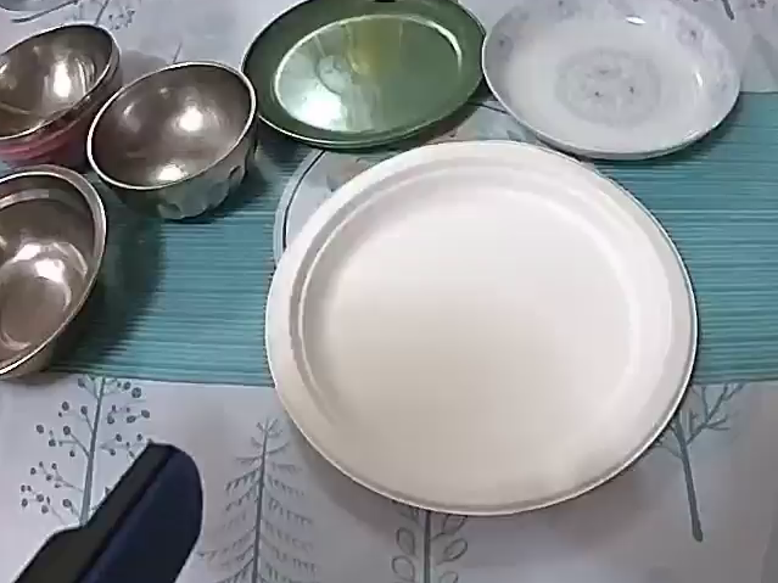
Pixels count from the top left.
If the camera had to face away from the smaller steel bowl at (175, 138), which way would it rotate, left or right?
Right.

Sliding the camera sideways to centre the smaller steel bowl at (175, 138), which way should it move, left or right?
Left.

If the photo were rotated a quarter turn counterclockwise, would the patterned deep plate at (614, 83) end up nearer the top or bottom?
Top.

